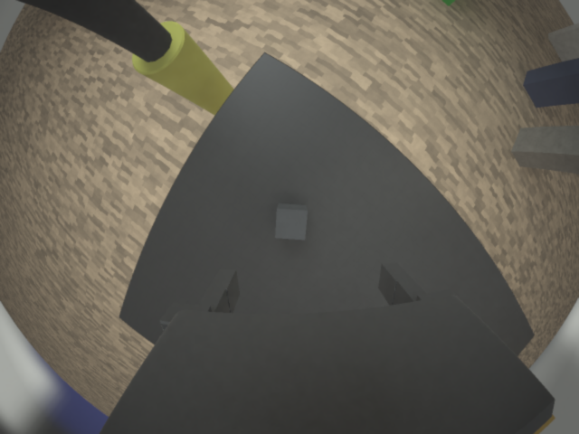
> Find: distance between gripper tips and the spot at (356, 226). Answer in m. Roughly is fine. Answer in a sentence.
The straight-line distance between the gripper tips and the spot at (356, 226) is 0.17 m.
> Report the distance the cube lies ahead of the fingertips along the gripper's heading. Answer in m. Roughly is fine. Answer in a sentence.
Measured along the approach axis, the fingertips are short of the cube by 0.12 m.
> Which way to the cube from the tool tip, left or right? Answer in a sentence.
In this image, the cube sits on the gripper's left.
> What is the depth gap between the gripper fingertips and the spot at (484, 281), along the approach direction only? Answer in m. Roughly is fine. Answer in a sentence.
Along where the gripper points, the separation between its tips and the spot at (484, 281) is 0.15 m.
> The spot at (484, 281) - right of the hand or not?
Yes
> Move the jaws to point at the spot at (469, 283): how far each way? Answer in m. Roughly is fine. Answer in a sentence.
You point straight at the spot at (469, 283) after moving 0.31 m right and 0.12 m down.
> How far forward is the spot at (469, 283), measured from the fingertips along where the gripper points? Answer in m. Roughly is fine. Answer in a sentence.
Ignoring sideways offset, the spot at (469, 283) is ahead of the fingertips along the gripper's axis by 0.15 m.
